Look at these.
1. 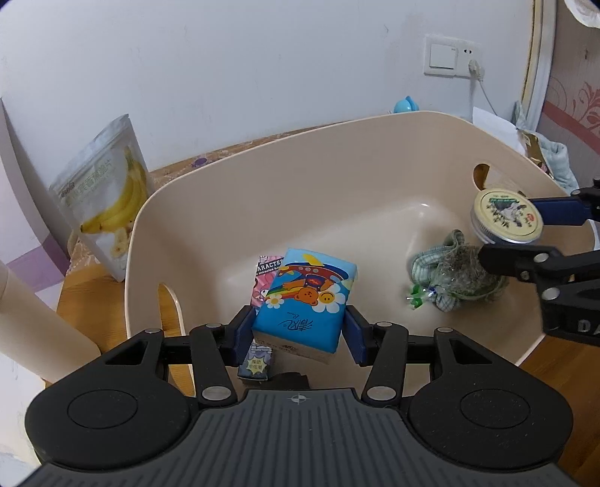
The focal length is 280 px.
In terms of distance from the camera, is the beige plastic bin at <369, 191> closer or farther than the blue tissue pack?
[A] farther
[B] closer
[A] farther

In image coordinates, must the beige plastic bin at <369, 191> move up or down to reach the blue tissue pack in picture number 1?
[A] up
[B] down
[B] down

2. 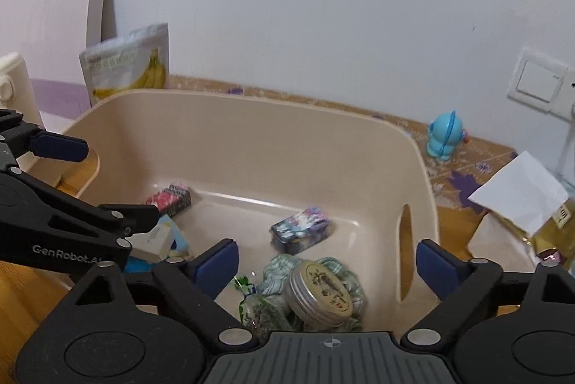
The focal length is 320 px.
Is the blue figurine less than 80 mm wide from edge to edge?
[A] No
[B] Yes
[B] Yes

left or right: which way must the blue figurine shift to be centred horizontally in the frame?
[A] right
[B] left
[B] left

